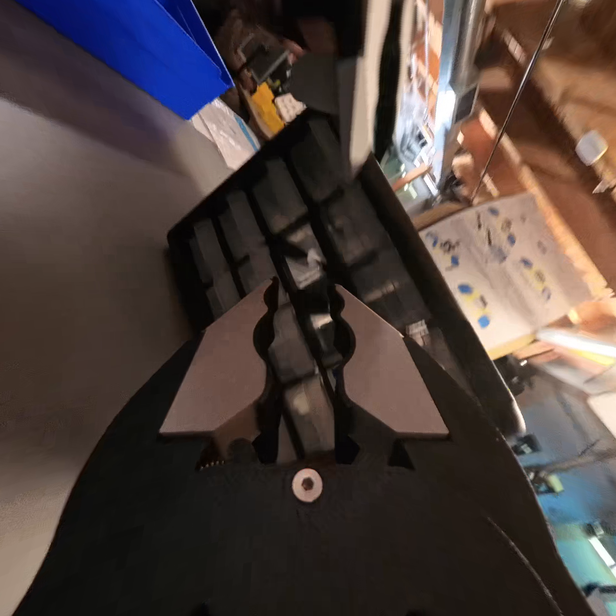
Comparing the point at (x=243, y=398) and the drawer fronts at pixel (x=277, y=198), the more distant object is the drawer fronts at pixel (x=277, y=198).
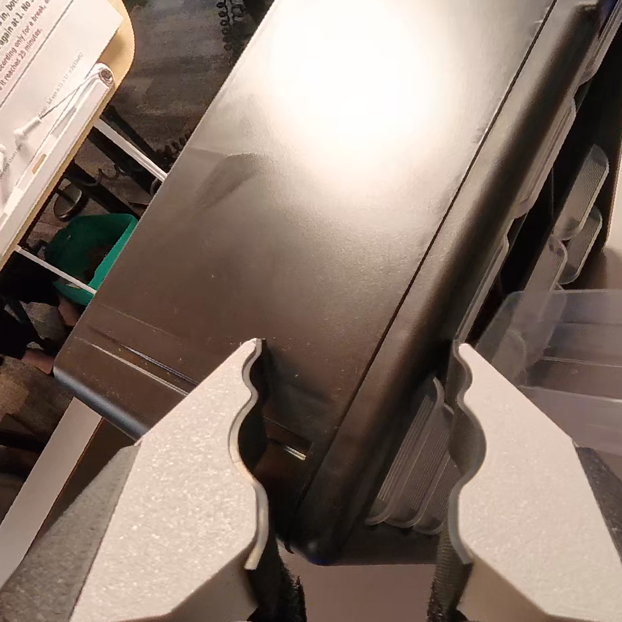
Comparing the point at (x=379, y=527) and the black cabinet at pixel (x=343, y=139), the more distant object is the black cabinet at pixel (x=343, y=139).
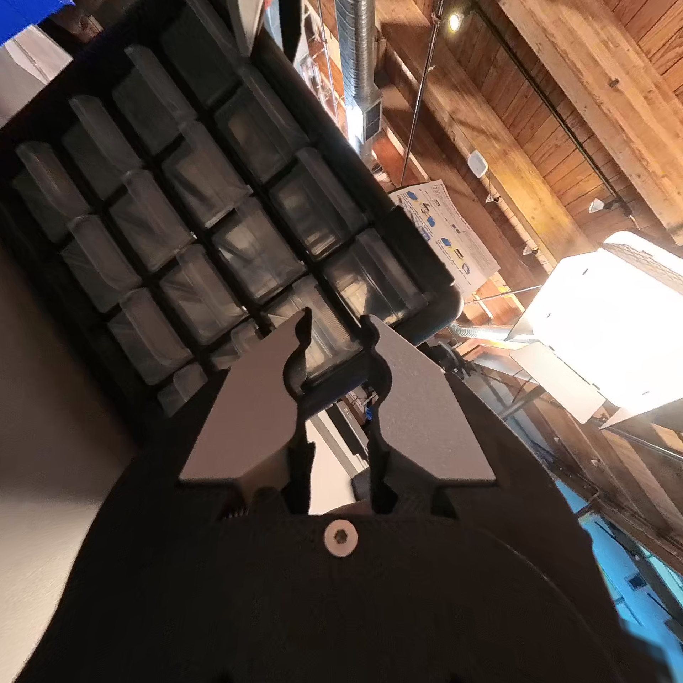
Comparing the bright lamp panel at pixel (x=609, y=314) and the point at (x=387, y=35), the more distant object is the point at (x=387, y=35).
